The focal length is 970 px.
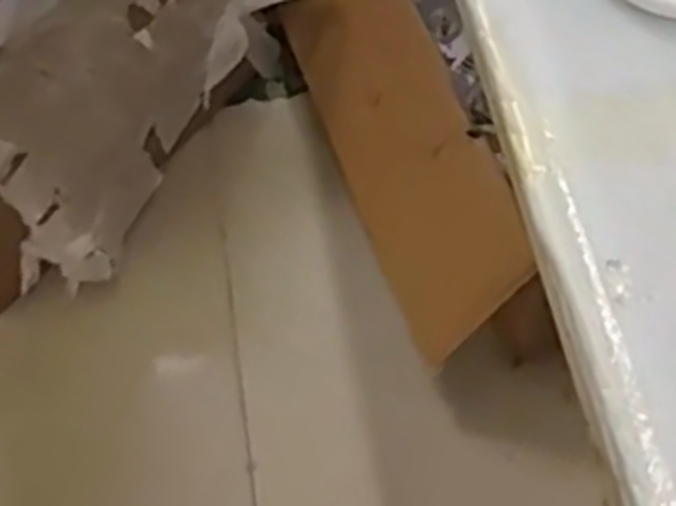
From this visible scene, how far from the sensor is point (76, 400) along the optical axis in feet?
4.10

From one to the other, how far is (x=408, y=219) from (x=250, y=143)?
0.35m

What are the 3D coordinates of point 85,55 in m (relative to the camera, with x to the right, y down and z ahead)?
(-0.281, -0.220, 1.072)

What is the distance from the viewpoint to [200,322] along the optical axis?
1.27 meters

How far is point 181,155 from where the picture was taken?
4.552ft

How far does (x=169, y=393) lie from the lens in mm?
1241

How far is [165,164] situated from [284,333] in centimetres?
30.9

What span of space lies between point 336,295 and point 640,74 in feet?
2.70

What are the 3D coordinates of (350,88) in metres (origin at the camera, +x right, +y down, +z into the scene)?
(0.016, -0.216, 1.253)

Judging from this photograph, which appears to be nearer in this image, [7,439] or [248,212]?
[7,439]

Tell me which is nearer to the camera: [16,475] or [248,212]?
[16,475]

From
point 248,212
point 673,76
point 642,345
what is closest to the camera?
point 642,345

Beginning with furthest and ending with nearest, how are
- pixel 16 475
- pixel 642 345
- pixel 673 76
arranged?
pixel 16 475
pixel 673 76
pixel 642 345

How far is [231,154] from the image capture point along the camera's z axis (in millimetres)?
1411

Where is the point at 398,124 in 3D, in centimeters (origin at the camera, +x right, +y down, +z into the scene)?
(7.4, -15.8, 117.6)

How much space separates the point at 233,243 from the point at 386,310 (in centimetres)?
25.8

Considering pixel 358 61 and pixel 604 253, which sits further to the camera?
pixel 358 61

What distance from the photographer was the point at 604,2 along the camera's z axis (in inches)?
20.54

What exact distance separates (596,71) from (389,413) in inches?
28.61

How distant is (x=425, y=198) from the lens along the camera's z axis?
1140mm

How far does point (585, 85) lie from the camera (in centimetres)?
49.4

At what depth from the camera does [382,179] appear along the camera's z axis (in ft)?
3.98

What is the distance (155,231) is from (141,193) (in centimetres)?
6.8
